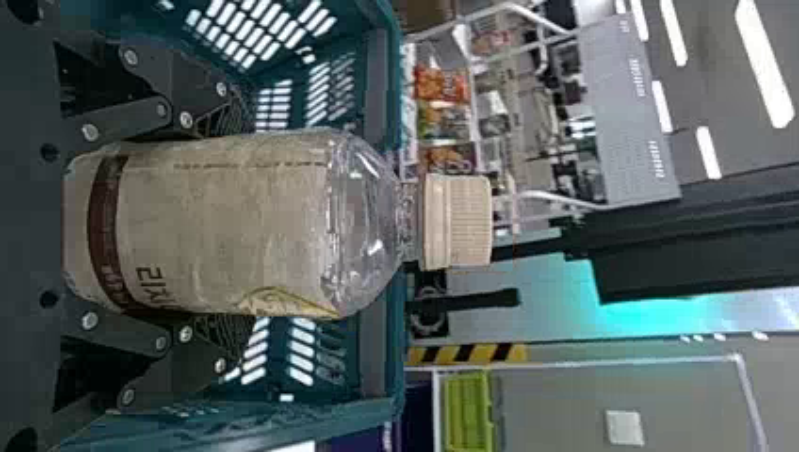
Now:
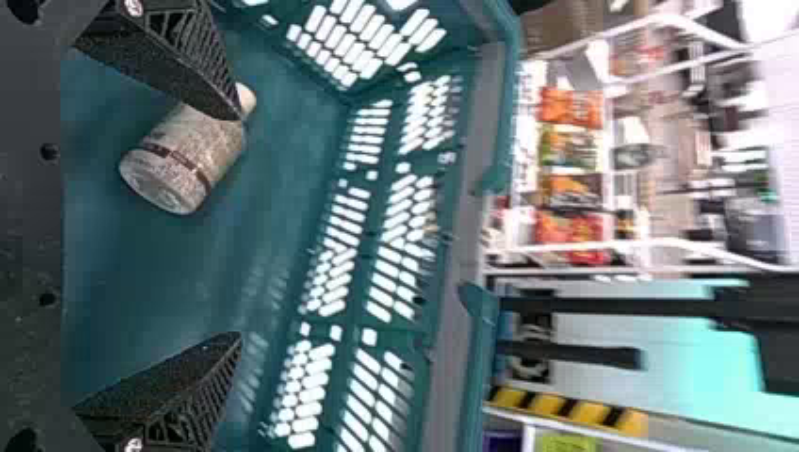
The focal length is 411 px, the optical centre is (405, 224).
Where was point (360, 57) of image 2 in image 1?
[260, 41]
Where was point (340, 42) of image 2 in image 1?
[240, 27]
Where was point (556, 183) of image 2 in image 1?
[436, 154]
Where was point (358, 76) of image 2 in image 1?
[259, 58]
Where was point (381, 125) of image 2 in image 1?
[285, 102]
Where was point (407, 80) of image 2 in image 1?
[305, 61]
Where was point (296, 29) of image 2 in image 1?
[196, 14]
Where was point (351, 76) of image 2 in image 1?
[251, 58]
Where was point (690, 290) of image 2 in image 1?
[548, 233]
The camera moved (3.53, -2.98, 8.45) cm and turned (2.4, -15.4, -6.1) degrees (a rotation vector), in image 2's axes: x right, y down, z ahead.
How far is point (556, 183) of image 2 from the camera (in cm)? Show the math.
In image 1: (436, 154)
Lens distortion: small
Corrected for the turn = (436, 154) rotated by (-2.4, 15.4, 6.1) degrees = (558, 178)
Disparity in y = 178 - 183 = -5 px, too small to triangulate
Depth by eye ~ 139.3 cm
